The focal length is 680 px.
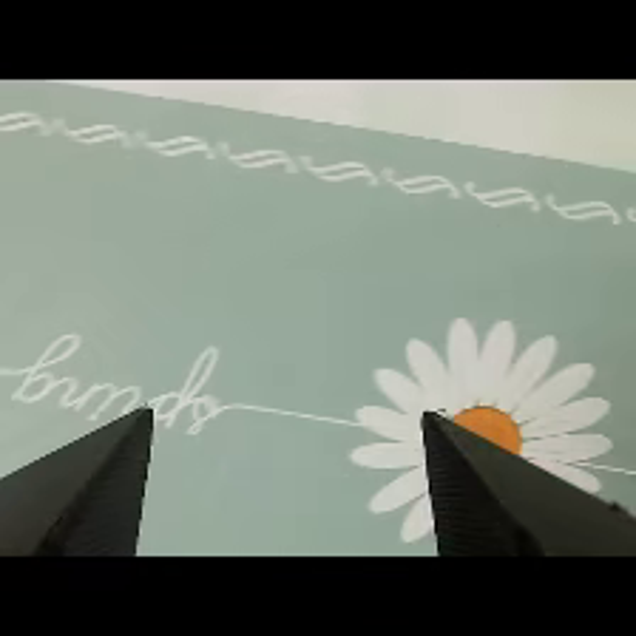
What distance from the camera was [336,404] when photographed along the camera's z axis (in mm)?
317

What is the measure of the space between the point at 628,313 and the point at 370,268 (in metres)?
0.115

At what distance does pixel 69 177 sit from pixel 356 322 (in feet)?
0.460

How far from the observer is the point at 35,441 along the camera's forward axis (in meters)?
0.328

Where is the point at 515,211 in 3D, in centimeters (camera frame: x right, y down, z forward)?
(9.3, -5.0, 29.0)

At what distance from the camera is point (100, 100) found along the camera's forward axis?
28.5 cm

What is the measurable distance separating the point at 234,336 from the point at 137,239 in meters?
0.060

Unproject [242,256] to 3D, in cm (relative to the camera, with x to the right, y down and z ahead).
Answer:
(-2.4, -3.2, 30.1)

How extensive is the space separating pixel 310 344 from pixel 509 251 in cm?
9.6

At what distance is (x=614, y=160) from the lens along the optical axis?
0.928 feet

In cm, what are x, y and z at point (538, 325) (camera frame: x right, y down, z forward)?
(10.7, -0.2, 30.2)

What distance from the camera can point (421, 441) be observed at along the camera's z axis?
319 mm

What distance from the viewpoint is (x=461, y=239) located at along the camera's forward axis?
29.4cm

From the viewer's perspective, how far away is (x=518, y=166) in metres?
0.285

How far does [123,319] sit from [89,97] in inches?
3.79

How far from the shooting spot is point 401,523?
0.330 metres

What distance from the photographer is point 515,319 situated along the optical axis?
302 mm

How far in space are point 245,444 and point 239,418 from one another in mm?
13
